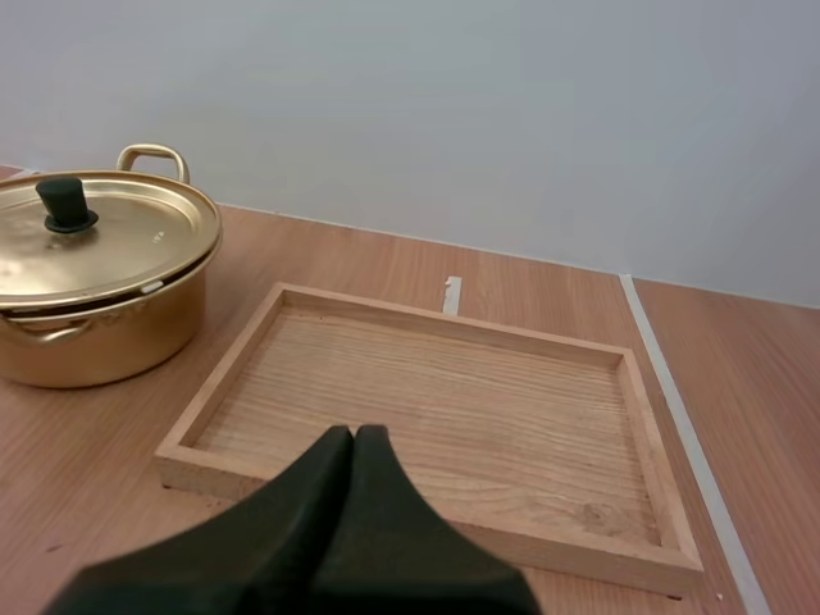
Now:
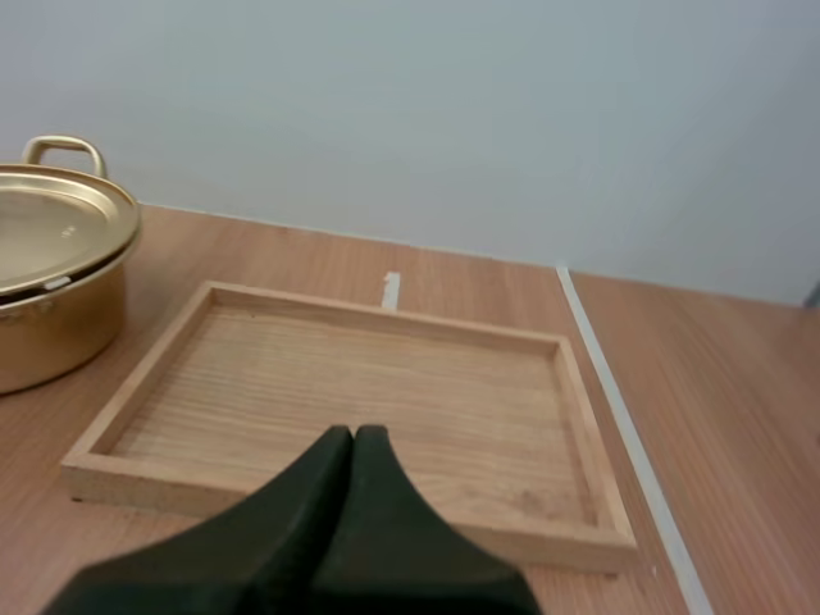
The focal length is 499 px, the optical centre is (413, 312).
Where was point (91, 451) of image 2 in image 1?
[179, 444]
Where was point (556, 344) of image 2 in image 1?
[620, 355]
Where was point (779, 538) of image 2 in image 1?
out of view
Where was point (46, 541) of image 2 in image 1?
[142, 522]
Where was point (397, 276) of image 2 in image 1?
[458, 280]
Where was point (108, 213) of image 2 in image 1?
[192, 218]
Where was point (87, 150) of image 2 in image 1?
[173, 157]
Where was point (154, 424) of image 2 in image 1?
[232, 420]
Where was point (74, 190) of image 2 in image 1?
[162, 195]
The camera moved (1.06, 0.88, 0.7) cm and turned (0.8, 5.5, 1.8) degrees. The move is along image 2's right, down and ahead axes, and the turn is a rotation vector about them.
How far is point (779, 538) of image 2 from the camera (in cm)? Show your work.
Match in image 1: out of view, so can't triangulate
Estimated depth ≈ 26.9 cm
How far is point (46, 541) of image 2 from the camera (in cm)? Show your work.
Match in image 1: (142, 522)
Lens distortion: small
With the camera's turn undone = (142, 522) rotated by (-0.8, -5.5, -1.8) degrees = (82, 553)
Parallax in x = 82 - 46 = 36 px
Pixels from centre = 82 - 413 = -331 px
Depth = (focal length × move right - pixels from centre × move ahead) / parallax = (499 × 1.06 - (-331) × 0.7) / 36 = (528.94 - (-231.7)) / 36 = 760.64 / 36 = 21.1 cm
